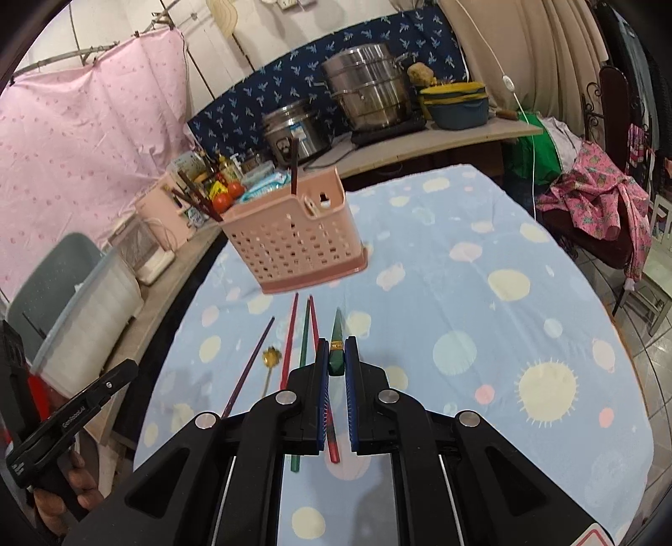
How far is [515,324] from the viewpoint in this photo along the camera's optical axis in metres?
0.226

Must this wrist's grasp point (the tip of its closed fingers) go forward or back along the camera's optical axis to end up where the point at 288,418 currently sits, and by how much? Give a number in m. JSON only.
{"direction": "back", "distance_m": 0.056}

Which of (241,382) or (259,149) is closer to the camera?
(241,382)

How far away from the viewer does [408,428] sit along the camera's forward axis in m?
0.063

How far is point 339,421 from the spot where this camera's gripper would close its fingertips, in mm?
145

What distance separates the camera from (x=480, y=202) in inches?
15.66

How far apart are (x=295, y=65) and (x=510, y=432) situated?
4.574 ft

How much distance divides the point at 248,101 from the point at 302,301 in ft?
3.946

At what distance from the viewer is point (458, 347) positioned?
9.40 inches

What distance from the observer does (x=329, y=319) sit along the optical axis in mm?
338

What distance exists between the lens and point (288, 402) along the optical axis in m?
0.075

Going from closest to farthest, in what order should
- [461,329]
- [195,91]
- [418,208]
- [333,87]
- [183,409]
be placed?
[461,329]
[183,409]
[418,208]
[333,87]
[195,91]

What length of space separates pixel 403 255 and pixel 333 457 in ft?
0.919

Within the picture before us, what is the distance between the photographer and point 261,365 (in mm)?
324

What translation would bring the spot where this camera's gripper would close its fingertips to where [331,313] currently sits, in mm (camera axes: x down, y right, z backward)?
(5, -10, -214)

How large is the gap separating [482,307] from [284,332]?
25.7 centimetres

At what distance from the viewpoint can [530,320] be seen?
0.219m

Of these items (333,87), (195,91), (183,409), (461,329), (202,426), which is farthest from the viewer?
(195,91)

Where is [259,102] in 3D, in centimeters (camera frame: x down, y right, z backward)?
(-89.6, -39.0, -102.9)

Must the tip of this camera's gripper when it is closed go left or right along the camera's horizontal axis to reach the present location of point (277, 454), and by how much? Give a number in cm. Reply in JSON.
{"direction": "left", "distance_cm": 1.7}

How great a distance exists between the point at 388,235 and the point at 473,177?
10.22 inches

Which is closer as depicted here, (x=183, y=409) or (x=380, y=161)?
(x=183, y=409)

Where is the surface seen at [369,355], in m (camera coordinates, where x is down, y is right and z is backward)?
(0.080, 0.035, -0.277)

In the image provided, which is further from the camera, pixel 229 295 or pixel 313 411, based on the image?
pixel 229 295

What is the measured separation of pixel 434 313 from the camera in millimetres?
280

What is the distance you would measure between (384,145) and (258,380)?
79.4 centimetres

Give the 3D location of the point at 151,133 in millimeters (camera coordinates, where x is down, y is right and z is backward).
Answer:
(-718, -896, -856)
